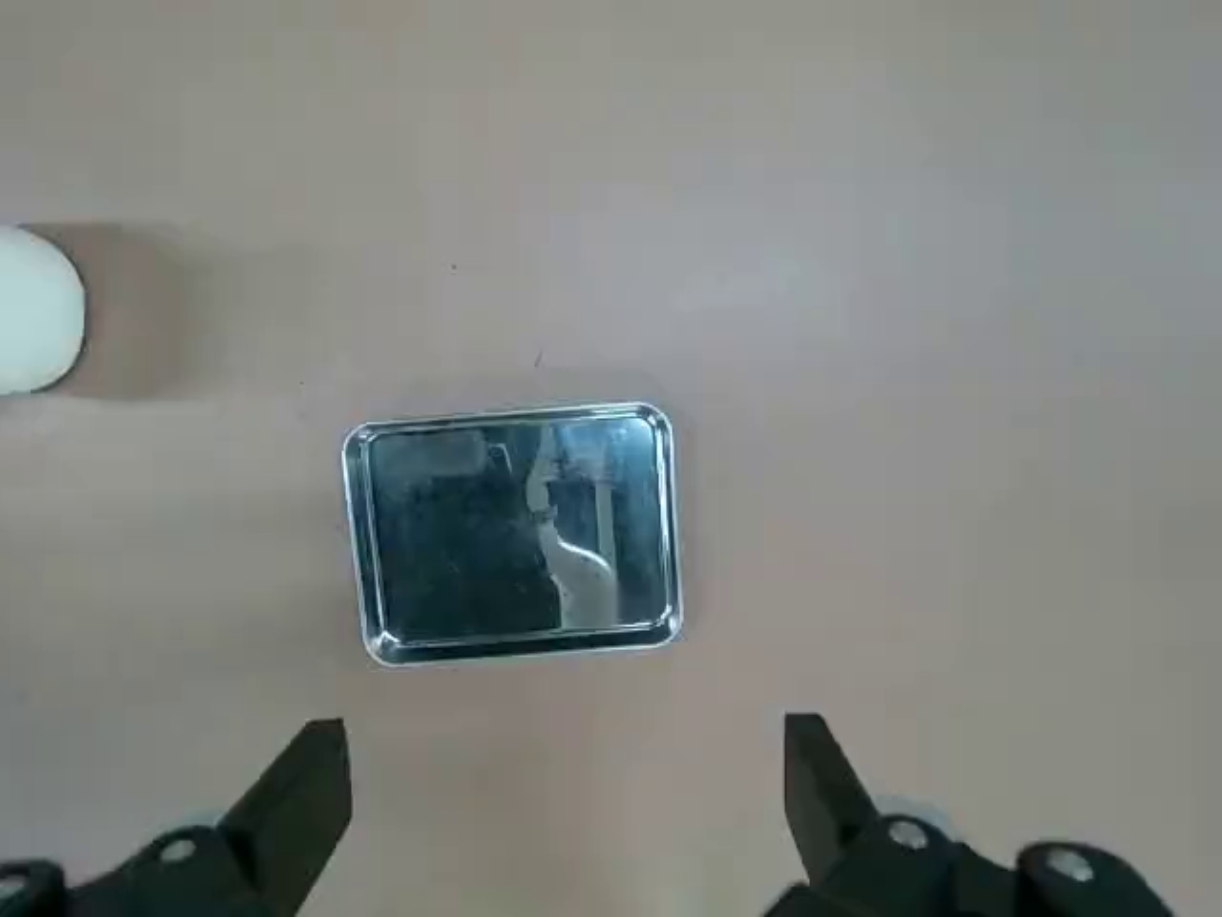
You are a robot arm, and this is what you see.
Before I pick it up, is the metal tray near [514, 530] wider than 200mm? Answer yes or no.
Yes
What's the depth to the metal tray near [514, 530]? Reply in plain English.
Approximately 613mm.
